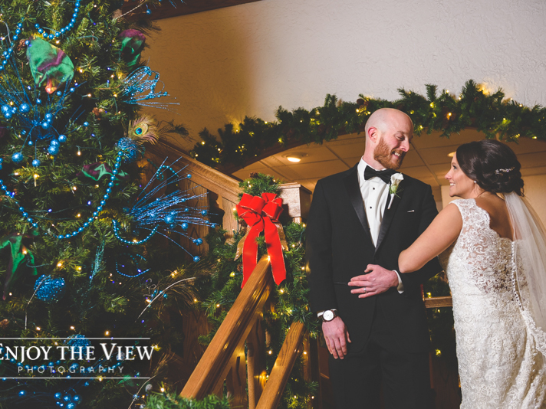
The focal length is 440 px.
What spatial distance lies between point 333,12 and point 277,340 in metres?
3.24

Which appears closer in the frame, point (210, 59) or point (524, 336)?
point (524, 336)

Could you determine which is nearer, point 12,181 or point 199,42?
point 12,181

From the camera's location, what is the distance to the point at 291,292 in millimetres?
1992

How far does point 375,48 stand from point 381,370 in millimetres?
3094

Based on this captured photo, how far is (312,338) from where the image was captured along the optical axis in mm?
2344

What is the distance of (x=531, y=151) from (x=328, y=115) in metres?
3.46

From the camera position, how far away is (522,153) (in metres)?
5.87

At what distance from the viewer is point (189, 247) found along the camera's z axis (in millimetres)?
2574

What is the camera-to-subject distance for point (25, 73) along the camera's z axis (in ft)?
6.36

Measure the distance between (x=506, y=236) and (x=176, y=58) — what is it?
3625 millimetres

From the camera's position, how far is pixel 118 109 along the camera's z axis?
2070mm

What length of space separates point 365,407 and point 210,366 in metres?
0.68

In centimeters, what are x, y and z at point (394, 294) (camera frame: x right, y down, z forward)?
(48, 36, 173)

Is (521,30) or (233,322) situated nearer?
(233,322)

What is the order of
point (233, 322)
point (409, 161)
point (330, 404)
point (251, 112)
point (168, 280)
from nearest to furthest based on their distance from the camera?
point (233, 322)
point (168, 280)
point (330, 404)
point (251, 112)
point (409, 161)

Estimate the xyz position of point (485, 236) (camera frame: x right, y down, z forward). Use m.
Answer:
(0.85, 0.13, 1.76)

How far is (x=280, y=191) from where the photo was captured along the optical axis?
2231 millimetres

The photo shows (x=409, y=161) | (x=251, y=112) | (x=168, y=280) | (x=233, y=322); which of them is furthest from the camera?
(x=409, y=161)

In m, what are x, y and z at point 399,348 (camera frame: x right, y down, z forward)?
(0.48, 0.55, 1.66)

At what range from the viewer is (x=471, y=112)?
3567 millimetres

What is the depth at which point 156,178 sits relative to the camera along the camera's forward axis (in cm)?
240

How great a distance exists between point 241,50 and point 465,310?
3356 millimetres
